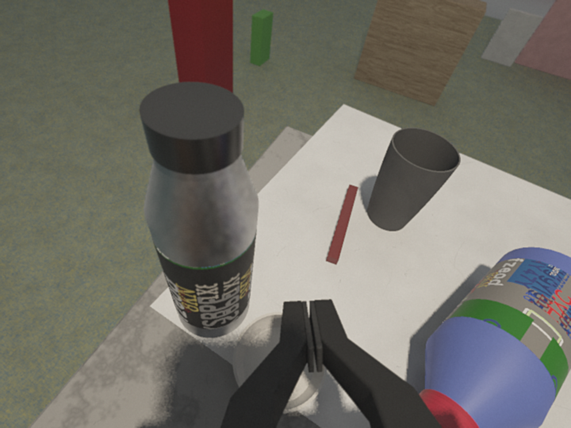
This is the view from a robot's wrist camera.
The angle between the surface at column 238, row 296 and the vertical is 0 degrees.
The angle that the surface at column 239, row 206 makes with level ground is 71 degrees.
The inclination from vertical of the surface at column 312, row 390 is 29 degrees.
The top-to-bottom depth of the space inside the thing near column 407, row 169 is 2.6 inches.
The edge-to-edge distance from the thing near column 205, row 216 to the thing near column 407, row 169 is 4.3 inches.
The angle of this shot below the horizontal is 50 degrees.
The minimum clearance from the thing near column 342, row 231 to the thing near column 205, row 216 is 2.4 inches.
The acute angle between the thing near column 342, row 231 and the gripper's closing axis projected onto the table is 69 degrees.
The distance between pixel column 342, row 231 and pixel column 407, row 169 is 2.6 inches.
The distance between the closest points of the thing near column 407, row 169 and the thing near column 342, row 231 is 0.4 inches.
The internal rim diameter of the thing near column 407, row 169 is 1.7 inches.
